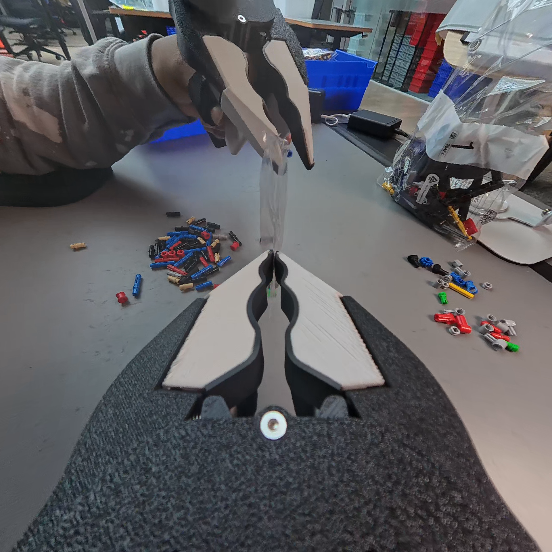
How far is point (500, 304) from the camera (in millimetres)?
232

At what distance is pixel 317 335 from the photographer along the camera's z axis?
7.9 cm

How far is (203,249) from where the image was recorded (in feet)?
0.831

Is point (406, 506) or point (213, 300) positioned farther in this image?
point (213, 300)

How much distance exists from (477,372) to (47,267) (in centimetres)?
39.9

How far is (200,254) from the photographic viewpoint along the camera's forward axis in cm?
25.2

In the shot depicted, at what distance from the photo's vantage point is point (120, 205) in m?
0.303

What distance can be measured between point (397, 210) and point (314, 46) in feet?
13.266

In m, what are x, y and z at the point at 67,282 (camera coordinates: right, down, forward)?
(-0.197, 0.006, 0.219)

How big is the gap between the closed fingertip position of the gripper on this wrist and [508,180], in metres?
0.275

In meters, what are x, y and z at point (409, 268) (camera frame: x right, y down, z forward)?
(0.149, -0.008, 0.258)

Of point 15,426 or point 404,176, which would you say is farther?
point 404,176

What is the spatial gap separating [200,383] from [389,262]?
0.253 meters

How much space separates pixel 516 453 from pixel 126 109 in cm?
45.4

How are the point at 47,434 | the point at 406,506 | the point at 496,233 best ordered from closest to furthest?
the point at 406,506 → the point at 47,434 → the point at 496,233

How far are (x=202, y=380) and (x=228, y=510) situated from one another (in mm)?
30

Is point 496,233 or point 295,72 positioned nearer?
point 295,72

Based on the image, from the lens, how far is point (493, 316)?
0.695 ft

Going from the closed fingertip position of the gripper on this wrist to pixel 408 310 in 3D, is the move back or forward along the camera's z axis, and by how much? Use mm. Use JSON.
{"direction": "forward", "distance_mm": 68}

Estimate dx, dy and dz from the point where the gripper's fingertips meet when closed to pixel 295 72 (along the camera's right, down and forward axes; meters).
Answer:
(0.016, -0.144, 0.028)

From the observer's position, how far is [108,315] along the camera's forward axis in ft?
0.653

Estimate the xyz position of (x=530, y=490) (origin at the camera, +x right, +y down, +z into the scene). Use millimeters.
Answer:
(153, 129, 140)

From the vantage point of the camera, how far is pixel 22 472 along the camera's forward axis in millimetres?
132

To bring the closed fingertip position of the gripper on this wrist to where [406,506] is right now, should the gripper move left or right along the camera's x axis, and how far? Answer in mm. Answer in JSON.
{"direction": "right", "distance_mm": 23}

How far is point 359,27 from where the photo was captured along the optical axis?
8.258ft

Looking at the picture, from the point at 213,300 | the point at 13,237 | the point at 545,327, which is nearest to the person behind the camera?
the point at 213,300

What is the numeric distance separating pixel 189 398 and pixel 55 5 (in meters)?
6.479
